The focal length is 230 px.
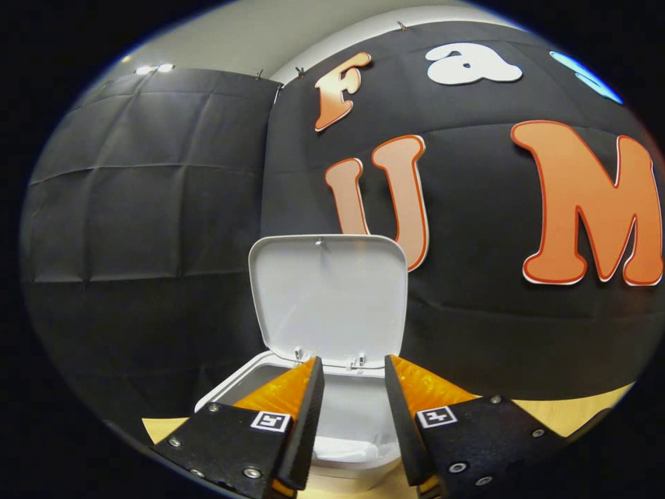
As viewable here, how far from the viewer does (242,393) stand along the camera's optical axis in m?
0.20

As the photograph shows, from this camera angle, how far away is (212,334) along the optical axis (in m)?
0.66

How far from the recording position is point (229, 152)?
70.9cm

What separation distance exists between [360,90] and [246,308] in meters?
0.90

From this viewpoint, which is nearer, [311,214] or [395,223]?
[395,223]

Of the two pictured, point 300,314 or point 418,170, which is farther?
point 418,170

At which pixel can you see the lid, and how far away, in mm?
(328, 299), 264 mm

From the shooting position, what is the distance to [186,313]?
61.9cm

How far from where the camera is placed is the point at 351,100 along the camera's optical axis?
19.76 inches

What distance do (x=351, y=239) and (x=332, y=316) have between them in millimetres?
112

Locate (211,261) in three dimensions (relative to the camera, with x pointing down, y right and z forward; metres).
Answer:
(0.041, -0.417, 0.684)

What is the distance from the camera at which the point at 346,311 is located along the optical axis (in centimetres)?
26.1

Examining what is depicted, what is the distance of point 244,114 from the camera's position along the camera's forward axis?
0.72m

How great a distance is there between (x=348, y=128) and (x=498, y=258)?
1.658ft

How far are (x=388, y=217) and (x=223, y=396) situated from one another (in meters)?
0.46

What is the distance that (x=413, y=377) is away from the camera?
10.7 cm

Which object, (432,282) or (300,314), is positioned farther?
(432,282)

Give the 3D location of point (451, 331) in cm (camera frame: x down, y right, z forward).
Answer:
(19.6, 25.0, 39.2)
